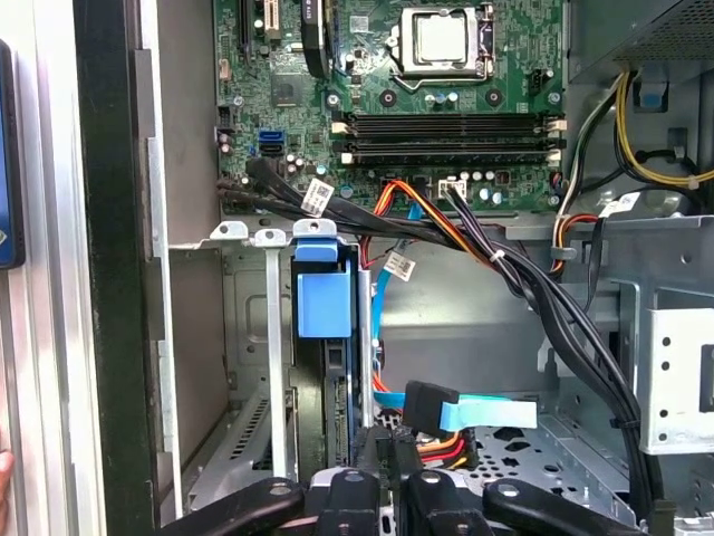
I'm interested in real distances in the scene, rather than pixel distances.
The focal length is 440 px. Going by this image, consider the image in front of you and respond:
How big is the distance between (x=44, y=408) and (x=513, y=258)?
367 millimetres

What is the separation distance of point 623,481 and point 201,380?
0.242 meters

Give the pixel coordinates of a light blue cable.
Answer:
(430, 403)

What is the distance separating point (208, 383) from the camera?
0.913 ft

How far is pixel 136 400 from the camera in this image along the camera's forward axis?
0.163 meters

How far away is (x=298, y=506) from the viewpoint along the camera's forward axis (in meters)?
0.104

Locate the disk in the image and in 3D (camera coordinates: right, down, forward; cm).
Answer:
(333,385), at (-1.0, 4.8, 18.7)

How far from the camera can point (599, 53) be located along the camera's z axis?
0.924 ft

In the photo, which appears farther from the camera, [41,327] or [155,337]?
[41,327]

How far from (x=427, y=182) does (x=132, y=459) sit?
0.233 meters

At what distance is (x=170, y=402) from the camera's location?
0.169 metres

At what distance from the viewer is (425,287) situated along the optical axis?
0.338 m

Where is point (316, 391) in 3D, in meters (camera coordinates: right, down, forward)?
(-0.017, 0.050, 0.186)

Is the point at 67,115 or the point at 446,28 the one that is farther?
the point at 67,115

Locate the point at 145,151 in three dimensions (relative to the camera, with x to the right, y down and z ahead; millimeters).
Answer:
(-78, -45, 161)

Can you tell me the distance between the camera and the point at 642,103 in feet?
1.058

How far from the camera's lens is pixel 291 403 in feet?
0.611

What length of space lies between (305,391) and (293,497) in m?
0.082

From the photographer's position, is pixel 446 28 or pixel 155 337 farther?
pixel 446 28
